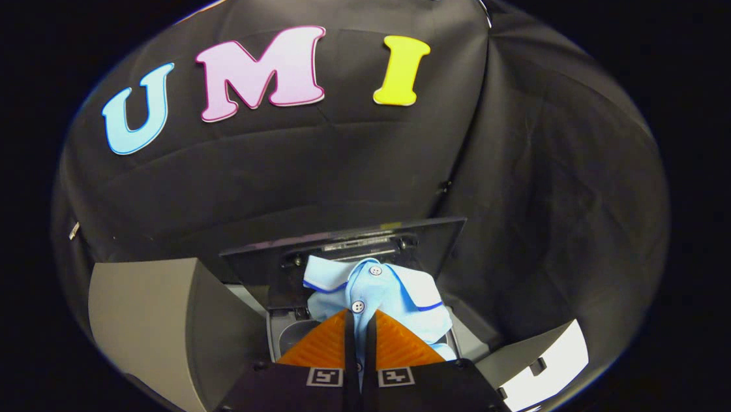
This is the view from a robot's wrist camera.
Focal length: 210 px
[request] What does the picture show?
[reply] It shows a gripper over a light blue garment in an open compartment, with large coloured letters on dark fabric behind.
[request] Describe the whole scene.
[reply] A gripper with orange fingers reaches toward a light blue buttoned garment in an open compartment with a raised dark lid. Pale grey panels stand to the left and right. Behind them, dark fabric carries a blue U, a pink M and a yellow I.
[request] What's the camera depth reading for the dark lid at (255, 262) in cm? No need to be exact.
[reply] Estimated at 27 centimeters.
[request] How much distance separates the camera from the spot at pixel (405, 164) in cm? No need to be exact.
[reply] Roughly 78 centimeters.
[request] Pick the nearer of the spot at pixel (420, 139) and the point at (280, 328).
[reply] The point at (280, 328), I think.
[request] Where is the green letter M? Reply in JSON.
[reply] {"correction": "The letter M is pink, not green.", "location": "on the dark fabric near the top, between the U and the I"}
